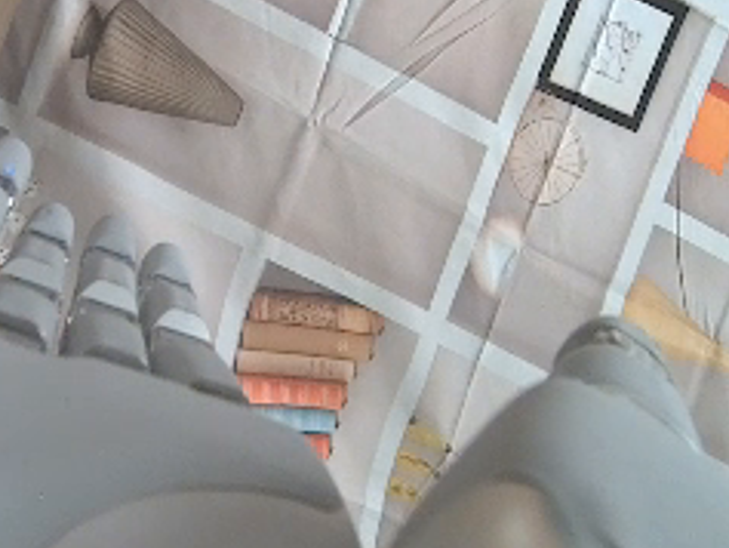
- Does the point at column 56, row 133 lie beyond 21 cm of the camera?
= yes
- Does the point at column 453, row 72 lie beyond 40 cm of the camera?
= yes
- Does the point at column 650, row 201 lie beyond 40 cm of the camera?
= yes
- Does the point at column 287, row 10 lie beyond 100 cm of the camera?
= no
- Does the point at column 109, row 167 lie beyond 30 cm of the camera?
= yes
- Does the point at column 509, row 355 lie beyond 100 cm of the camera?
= no
